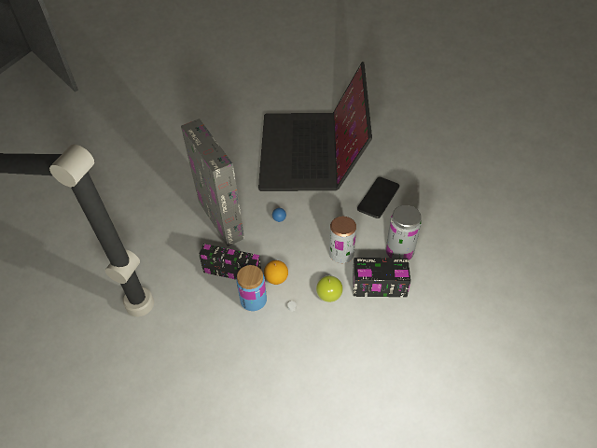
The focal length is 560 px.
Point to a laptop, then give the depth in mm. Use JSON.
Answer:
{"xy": [316, 144], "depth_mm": 1762}

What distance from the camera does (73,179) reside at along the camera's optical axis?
40.14 inches

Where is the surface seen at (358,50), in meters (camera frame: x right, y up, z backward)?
(0.225, 0.647, -2.101)

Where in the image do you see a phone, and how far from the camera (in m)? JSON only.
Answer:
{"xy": [378, 197], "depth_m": 1.618}

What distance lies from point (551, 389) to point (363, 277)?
1.581 feet

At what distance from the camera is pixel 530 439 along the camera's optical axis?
3.887ft

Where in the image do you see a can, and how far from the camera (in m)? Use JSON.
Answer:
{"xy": [342, 239], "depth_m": 1.399}

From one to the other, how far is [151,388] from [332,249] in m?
0.552

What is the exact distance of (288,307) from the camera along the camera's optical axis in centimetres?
138.7

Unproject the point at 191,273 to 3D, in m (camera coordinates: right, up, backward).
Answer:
(-0.280, -0.131, -1.471)

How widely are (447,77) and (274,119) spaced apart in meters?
0.640

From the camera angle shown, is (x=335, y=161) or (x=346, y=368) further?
(x=335, y=161)

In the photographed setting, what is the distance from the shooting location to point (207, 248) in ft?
4.653

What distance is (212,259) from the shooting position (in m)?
1.413

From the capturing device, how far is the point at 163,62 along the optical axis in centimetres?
208.5

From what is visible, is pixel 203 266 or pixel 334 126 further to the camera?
pixel 334 126

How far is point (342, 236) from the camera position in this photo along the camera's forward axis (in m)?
1.390

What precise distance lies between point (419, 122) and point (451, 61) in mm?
374

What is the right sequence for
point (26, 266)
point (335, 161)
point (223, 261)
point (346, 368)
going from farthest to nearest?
point (335, 161) > point (26, 266) > point (223, 261) > point (346, 368)

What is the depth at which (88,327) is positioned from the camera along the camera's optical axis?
1376mm

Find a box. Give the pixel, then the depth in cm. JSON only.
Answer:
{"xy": [226, 260], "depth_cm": 139.9}
